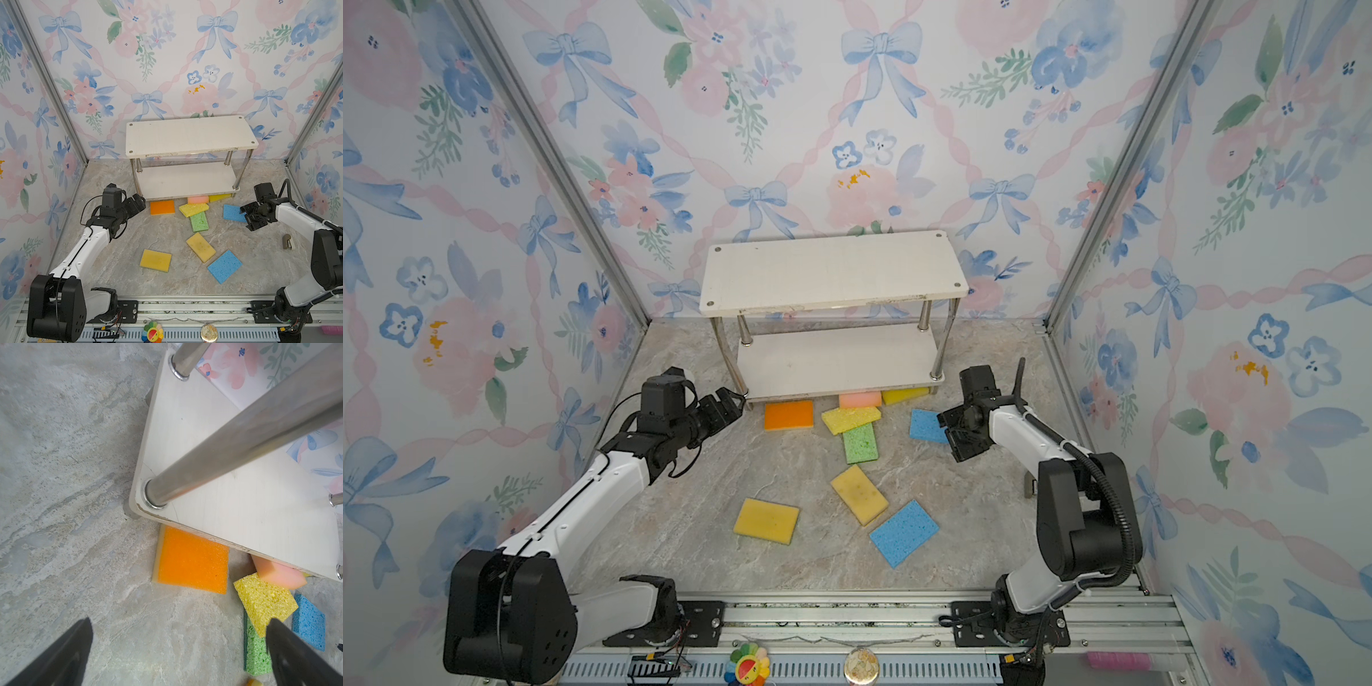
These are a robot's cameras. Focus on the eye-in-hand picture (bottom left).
The distance from the gripper fingertips to the orange sponge at (192, 561) is what in cm? A rough figure will do. Format: JSON -> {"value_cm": 16}
